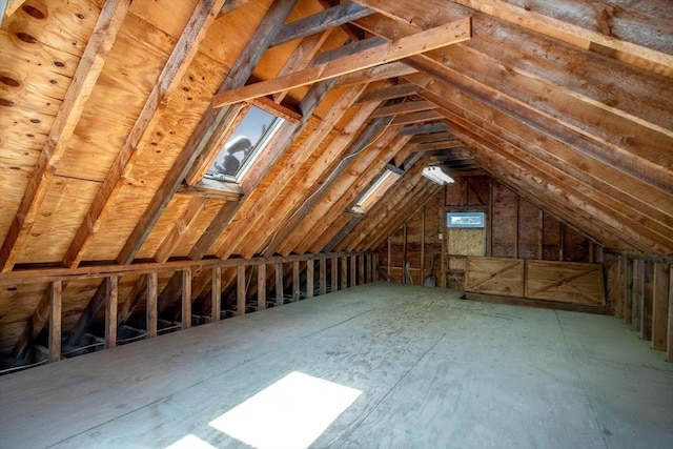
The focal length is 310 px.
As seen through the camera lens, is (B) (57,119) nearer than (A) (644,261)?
Yes

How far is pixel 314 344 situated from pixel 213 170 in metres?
2.26

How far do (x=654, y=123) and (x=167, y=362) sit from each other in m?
3.85

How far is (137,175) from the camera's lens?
271cm

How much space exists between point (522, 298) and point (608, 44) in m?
6.79

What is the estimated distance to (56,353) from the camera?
3062mm

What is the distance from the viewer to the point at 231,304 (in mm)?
5785

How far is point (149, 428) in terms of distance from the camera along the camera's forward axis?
1961mm

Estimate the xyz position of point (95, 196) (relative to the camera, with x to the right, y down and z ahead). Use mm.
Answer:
(-2068, -243, 2670)

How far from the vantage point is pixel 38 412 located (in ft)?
7.00

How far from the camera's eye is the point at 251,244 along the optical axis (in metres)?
4.81

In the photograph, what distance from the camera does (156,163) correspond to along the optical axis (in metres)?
2.71

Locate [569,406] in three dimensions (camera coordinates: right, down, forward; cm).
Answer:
(177, 138, 237)

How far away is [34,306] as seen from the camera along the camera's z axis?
10.8 feet

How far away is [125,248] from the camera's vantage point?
11.2ft

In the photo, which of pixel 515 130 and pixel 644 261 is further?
pixel 644 261

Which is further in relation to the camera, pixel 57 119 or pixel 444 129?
pixel 444 129

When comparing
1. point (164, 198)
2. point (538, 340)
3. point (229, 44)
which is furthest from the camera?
point (538, 340)

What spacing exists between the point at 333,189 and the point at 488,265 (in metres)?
4.49

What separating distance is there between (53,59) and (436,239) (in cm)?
768

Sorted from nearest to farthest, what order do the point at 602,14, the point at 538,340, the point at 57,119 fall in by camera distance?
1. the point at 602,14
2. the point at 57,119
3. the point at 538,340

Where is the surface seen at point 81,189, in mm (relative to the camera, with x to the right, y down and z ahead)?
(-2099, -286, 2564)

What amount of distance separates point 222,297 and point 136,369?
9.27 ft
